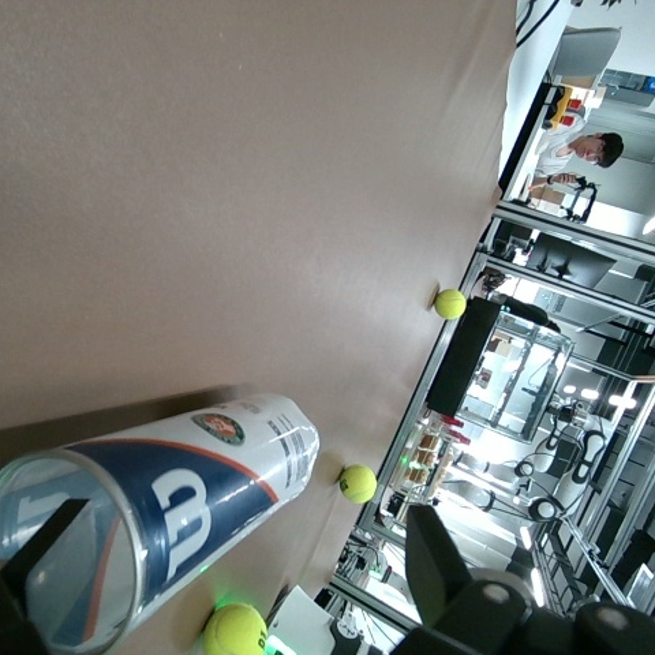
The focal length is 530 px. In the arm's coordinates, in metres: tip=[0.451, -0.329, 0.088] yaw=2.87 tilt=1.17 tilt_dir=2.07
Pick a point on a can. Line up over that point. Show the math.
Can: pixel (178, 487)
Where the gripper would land: (31, 404)
Offset right in the picture ≈ 0.011 m
Offset up in the picture ≈ -0.033 m
Picture right, in the arm's axes = (cos(yaw), sin(yaw)) = (cos(2.87), sin(2.87)) = (-0.963, 0.268)
Picture up, in the arm's axes = (-sin(yaw), cos(yaw)) = (-0.268, -0.963)
Move = offset right * picture right + offset up * picture up = 0.011 * (-0.963, 0.268) + (-0.033) * (-0.268, -0.963) = (-0.002, 0.035) m
Goal = tip + move = (0.451, -0.329) + (-0.002, 0.035) = (0.449, -0.294) m
Length of the move = sqrt((-0.002)^2 + 0.035^2) = 0.035 m
Lined up to begin with (within 0.02 m)? 0.035 >= 0.02, so no
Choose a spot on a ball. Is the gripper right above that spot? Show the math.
Ball: pixel (235, 631)
Where the gripper would land: (31, 404)
Offset right in the picture ≈ 0.045 m
Offset up in the picture ≈ -0.423 m
Picture right, in the arm's axes = (cos(yaw), sin(yaw)) = (cos(2.87), sin(2.87)) = (-0.963, 0.268)
Picture up, in the arm's axes = (-sin(yaw), cos(yaw)) = (-0.268, -0.963)
Move = offset right * picture right + offset up * picture up = 0.045 * (-0.963, 0.268) + (-0.423) * (-0.268, -0.963) = (0.070, 0.419) m
Goal = tip + move = (0.451, -0.329) + (0.070, 0.419) = (0.521, 0.090) m
Length of the move = sqrt(0.070^2 + 0.419^2) = 0.425 m
Lined up (within 0.02 m)? 0.425 >= 0.02, so no
